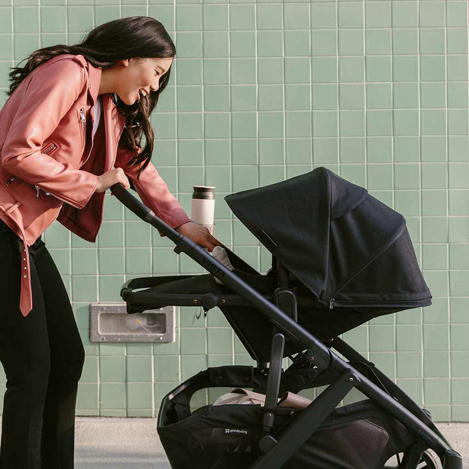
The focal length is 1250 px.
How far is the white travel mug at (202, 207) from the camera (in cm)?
491.8
